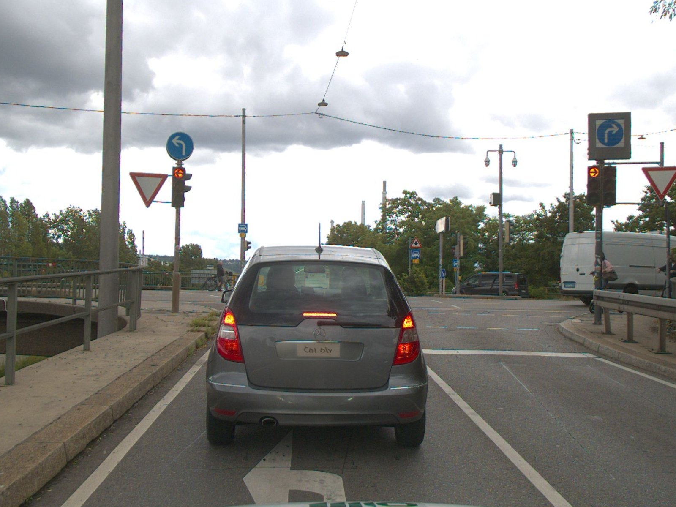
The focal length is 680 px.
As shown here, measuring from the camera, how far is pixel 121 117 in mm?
11572

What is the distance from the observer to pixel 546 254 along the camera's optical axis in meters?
49.4

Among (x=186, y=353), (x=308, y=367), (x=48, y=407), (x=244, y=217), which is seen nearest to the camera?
(x=308, y=367)

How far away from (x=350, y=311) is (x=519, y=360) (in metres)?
5.73

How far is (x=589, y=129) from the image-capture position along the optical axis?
612 inches

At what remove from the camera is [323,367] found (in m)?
5.20

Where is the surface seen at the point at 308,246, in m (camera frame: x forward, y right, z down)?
(5.53, -0.24, -0.05)

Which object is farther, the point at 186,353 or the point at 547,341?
the point at 547,341

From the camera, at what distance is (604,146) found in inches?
611

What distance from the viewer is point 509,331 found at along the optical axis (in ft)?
49.1

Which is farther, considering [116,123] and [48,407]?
[116,123]

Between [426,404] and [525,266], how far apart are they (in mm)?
47719

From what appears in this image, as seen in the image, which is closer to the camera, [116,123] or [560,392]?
[560,392]

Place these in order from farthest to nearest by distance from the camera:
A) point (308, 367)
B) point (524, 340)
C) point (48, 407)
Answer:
1. point (524, 340)
2. point (48, 407)
3. point (308, 367)

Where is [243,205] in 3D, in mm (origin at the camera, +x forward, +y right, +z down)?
(46108, -6439, -3131)

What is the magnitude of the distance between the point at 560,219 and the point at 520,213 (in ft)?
29.7

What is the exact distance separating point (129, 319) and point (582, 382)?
8.62m

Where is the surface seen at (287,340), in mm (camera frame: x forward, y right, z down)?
(5040, -377, 611)

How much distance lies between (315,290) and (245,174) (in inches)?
1560

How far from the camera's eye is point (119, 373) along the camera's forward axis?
7.42 meters

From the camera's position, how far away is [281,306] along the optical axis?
17.0 ft

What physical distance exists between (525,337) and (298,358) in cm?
972

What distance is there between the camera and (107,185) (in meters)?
11.4
